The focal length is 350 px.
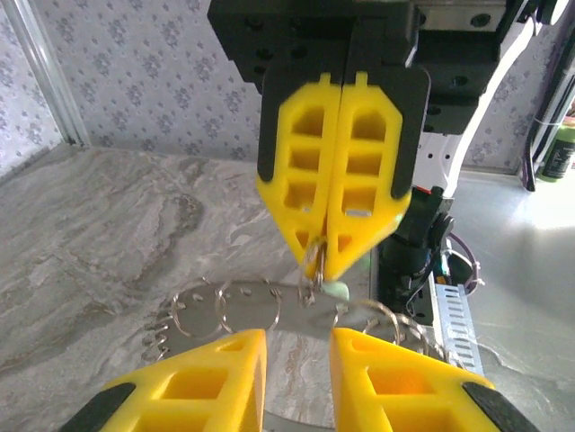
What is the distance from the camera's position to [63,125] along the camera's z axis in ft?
2.756

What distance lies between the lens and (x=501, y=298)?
1.556 feet

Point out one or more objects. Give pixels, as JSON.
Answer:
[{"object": "ring", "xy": [243, 307]}, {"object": "tiny pale green key", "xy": [337, 291]}]

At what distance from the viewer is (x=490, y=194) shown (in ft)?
2.151

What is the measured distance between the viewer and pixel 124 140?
0.872 meters

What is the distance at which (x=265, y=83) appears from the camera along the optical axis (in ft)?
0.379

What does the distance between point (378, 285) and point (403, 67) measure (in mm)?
412

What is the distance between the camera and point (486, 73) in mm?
128

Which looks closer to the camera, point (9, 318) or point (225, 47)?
point (225, 47)

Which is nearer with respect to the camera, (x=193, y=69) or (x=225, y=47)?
(x=225, y=47)

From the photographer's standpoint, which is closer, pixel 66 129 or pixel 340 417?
pixel 340 417

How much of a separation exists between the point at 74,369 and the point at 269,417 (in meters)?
0.230

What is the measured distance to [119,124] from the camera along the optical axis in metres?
0.846

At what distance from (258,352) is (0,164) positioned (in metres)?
0.872

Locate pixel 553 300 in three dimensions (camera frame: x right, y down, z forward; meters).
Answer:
(0.354, 0.113, 0.471)

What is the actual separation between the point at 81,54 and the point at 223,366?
0.894 m

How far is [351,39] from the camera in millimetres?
109

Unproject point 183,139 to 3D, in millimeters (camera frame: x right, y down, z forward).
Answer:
(-257, -184, 837)
